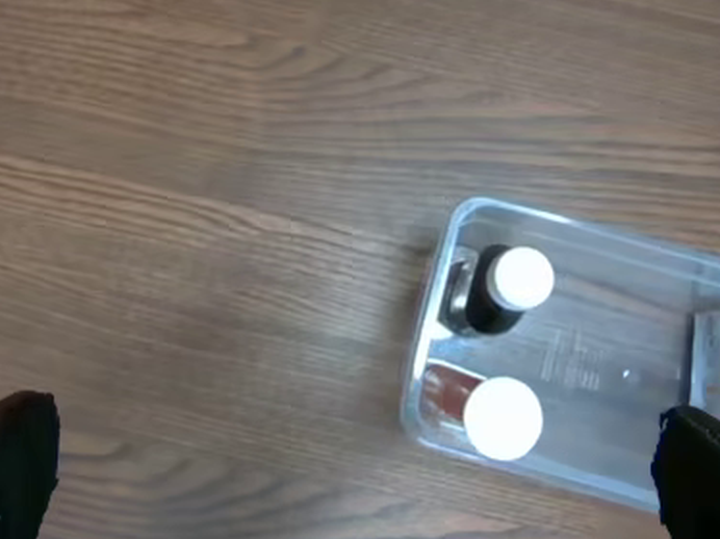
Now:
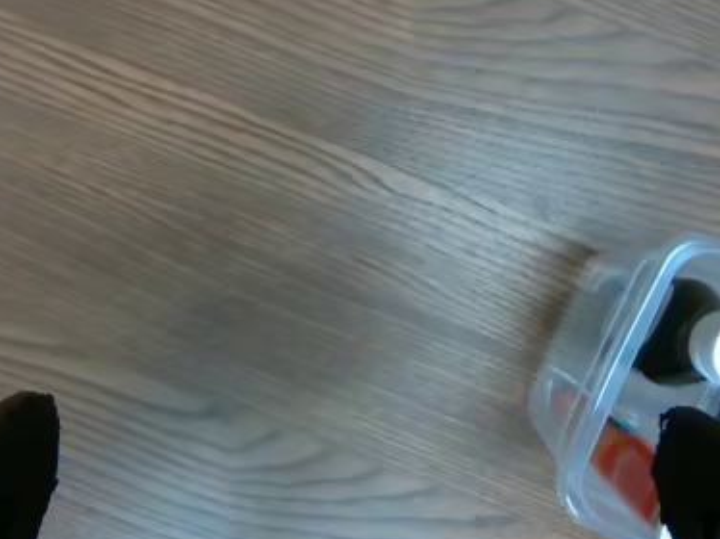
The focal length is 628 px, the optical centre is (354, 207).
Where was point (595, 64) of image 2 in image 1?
[410, 105]
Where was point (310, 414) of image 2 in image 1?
[214, 438]
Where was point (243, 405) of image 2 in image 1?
[152, 439]
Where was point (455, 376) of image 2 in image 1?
[338, 380]
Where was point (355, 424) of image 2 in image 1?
[255, 440]
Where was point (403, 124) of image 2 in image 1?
[261, 174]
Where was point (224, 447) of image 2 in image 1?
[138, 483]
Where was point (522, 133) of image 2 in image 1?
[361, 167]
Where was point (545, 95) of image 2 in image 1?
[375, 134]
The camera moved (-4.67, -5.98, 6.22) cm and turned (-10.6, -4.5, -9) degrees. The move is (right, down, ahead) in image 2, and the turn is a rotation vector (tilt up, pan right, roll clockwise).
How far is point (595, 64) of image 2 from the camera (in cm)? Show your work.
Same point in image 1: (410, 105)
Lens distortion: small
Corrected for the turn = (410, 105) rotated by (10.6, 4.5, 9) degrees = (490, -6)
Parallax in x = 490 − 595 = -105 px
Pixels from centre = 490 − 354 = 136 px
Depth = (focal length × move right − pixels from centre × move ahead) ÷ parallax = (628 × (-4.67) − 136 × 6.22) ÷ (-105) = (-2932.76 − 845.92) ÷ (-105) = -3778.68 ÷ (-105) = 36.0 cm
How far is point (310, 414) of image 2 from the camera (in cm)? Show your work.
Same point in image 1: (214, 438)
Lens distortion: small
Corrected for the turn = (214, 438) rotated by (10.6, 4.5, 9) degrees = (247, 292)
Parallax in y = 292 − 414 = -122 px
Pixels from centre = 292 − 207 = 85 px
Depth = (focal length × move down − pixels from centre × move ahead) ÷ parallax = (628 × (-5.98) − 85 × 6.22) ÷ (-122) = (-3755.44 − 528.7) ÷ (-122) = -4284.14 ÷ (-122) = 35.1 cm
